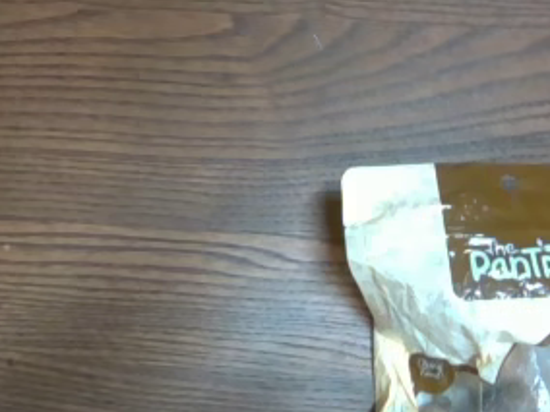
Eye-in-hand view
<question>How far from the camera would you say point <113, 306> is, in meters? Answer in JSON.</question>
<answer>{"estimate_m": 0.318}</answer>
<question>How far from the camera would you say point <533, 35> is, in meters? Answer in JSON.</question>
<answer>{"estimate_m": 0.369}</answer>
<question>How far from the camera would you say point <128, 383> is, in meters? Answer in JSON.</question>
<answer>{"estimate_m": 0.311}</answer>
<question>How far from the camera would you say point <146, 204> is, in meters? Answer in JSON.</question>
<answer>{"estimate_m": 0.331}</answer>
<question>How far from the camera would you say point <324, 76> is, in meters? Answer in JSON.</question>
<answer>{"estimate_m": 0.354}</answer>
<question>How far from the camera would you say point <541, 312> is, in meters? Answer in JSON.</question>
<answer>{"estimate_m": 0.285}</answer>
